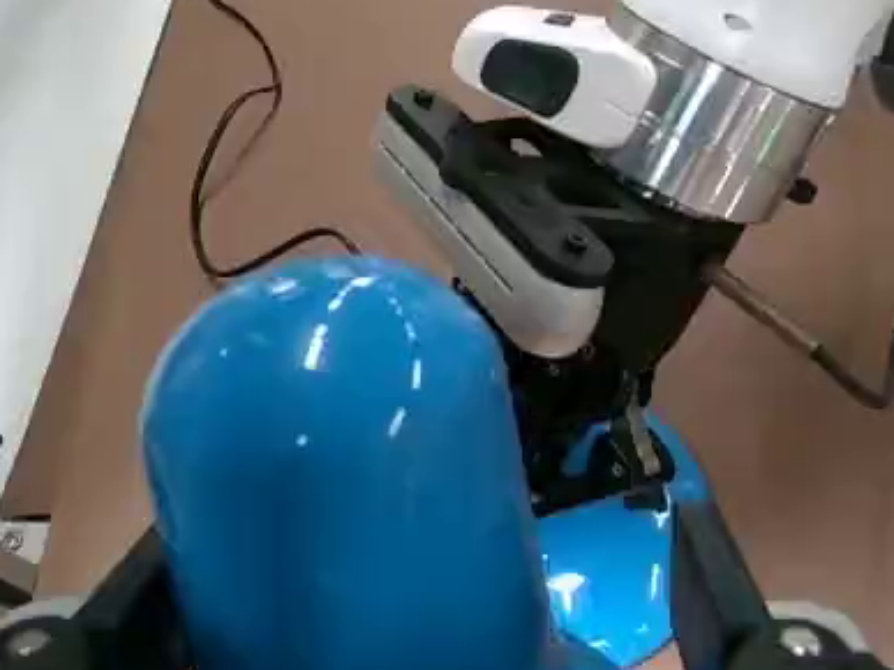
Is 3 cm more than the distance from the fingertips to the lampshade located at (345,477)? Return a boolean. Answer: False
